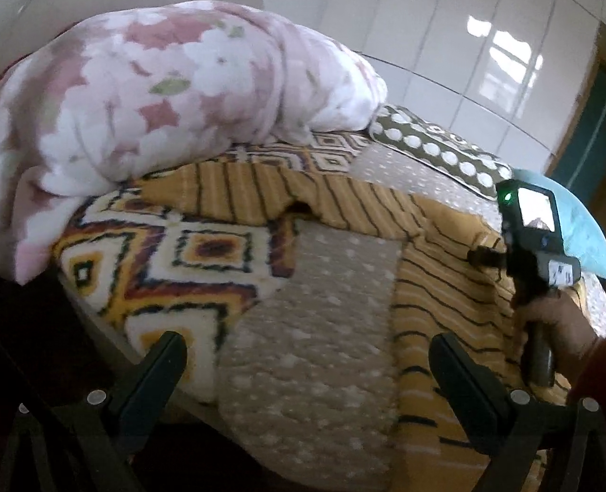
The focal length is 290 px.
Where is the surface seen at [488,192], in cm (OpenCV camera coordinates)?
(47.2, -13.9, 62.7)

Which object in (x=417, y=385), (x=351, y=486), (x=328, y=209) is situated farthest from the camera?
(x=328, y=209)

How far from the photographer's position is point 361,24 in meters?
1.725

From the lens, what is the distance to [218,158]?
0.456m

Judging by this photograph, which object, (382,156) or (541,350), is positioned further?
(382,156)

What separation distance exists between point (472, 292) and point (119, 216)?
439mm

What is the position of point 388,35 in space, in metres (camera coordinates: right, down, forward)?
(0.626, -1.578, 1.698)

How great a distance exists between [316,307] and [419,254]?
0.608 ft

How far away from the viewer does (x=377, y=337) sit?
248 millimetres

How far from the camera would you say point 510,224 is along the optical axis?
0.251 m

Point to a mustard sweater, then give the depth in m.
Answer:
[448,292], 0.320 m

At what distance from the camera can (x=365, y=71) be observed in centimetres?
62.6

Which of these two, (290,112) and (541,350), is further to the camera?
(290,112)

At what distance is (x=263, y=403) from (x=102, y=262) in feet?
0.629

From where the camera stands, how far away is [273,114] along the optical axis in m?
0.467

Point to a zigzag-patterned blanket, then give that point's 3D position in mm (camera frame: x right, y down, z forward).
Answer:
(169, 264), at (-124, 17, 250)

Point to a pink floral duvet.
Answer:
[159, 89]

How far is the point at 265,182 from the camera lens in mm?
401

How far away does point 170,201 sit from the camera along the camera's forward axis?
32.9 centimetres

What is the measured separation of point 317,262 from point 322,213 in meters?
0.084
